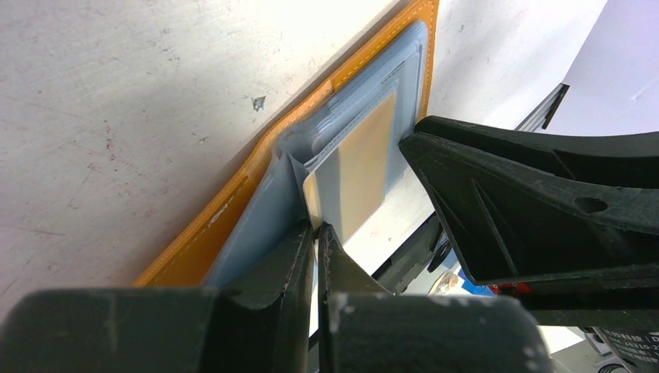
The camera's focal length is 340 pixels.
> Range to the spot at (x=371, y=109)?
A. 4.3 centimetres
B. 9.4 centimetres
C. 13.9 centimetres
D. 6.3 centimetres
C. 13.9 centimetres
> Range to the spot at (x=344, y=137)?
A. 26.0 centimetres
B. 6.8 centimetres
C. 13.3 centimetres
C. 13.3 centimetres
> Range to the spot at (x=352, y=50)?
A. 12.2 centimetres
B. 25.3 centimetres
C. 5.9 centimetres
A. 12.2 centimetres
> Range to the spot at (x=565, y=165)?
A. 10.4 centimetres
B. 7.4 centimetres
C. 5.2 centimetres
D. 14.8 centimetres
D. 14.8 centimetres
